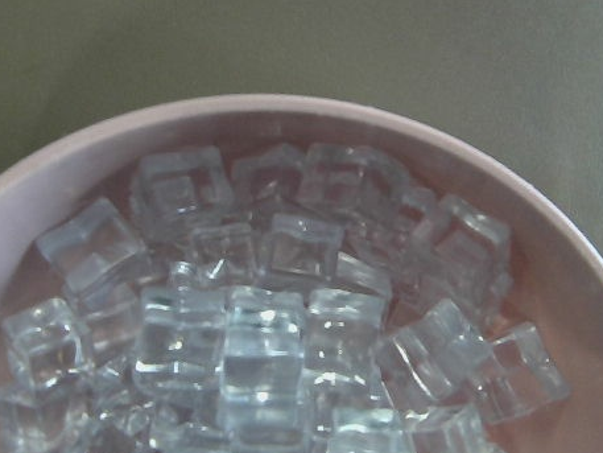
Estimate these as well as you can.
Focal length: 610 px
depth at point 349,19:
222 mm.
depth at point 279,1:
219 mm.
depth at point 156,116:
130 mm.
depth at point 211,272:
190 mm.
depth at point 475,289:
185 mm.
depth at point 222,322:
175 mm.
